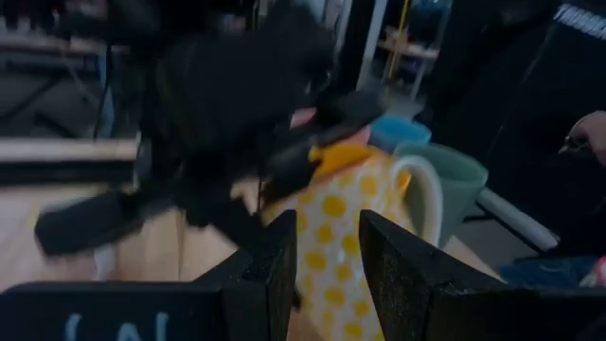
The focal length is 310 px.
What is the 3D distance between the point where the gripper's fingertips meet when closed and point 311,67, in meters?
0.062

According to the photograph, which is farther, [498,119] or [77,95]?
[77,95]

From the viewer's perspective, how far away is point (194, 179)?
5.93 inches

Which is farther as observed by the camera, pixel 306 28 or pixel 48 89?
pixel 48 89

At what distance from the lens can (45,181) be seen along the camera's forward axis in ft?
1.836

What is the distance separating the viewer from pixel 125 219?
0.136 metres

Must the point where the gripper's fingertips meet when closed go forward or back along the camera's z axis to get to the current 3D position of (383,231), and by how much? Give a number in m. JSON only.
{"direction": "back", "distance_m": 0.024}

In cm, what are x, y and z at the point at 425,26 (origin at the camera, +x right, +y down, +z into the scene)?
(173.5, -211.9, 439.2)

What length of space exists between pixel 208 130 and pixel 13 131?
3.433 metres

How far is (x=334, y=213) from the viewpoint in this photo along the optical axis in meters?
0.153

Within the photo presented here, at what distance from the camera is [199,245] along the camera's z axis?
1.600 ft

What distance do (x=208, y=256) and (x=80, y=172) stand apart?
33.9 cm

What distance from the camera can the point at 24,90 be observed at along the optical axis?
10.802 feet

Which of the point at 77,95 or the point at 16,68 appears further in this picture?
the point at 16,68

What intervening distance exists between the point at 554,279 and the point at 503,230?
1.974 metres

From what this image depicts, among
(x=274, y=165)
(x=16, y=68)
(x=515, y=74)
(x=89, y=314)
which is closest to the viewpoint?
(x=89, y=314)

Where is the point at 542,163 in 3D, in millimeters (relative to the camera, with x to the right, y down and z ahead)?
(1715, -76, 2198)

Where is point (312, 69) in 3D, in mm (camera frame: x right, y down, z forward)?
(3, -41, 122)

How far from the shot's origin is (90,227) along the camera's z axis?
0.127m

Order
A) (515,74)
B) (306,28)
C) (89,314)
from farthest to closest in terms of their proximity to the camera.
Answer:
(515,74), (306,28), (89,314)

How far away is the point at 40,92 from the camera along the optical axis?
10.872 ft

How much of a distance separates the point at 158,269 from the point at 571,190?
2.586 meters

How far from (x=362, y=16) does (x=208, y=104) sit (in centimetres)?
56.2

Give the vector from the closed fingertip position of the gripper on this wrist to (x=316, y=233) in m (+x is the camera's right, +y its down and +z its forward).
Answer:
(-0.004, 0.011, 0.047)

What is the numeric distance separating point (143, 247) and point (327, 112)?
1.356 ft

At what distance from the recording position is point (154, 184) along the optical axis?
0.155 metres

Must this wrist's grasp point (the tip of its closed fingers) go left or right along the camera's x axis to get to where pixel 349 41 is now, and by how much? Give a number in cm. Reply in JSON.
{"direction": "right", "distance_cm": 7.7}
